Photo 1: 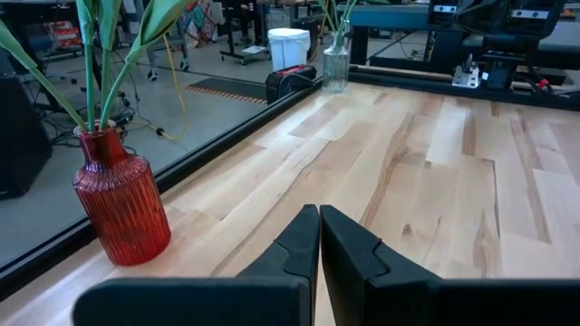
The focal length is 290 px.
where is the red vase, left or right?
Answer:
left
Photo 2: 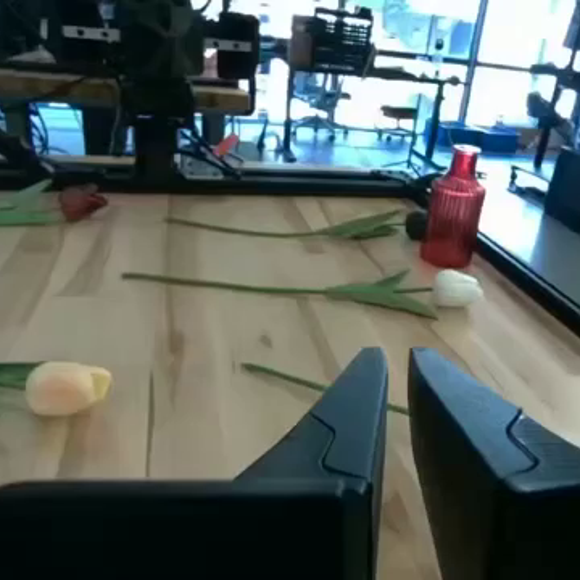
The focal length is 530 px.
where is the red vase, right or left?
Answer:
right
